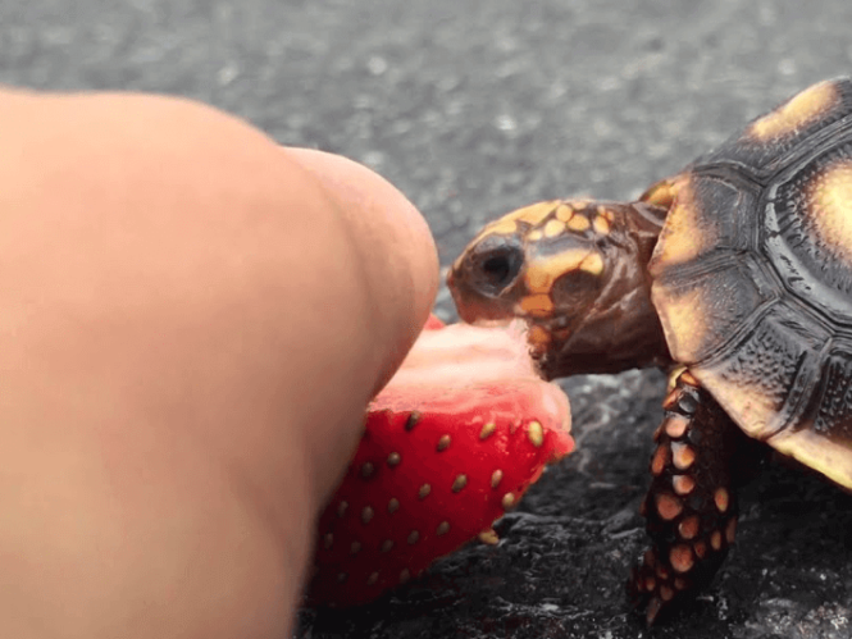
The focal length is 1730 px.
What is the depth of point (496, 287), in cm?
15.5
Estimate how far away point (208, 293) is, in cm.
9.8
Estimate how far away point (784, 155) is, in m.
0.151
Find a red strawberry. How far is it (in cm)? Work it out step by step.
Location: (437, 460)
Endpoints: (319, 603), (524, 337)
Apparent size = √((524 - 319)² + (603 - 337)²) = 336 px
True size ≈ 2.6 cm
Depth = focal length × true size / apparent size = 1730 × 2.6 / 336 = 13.4 cm
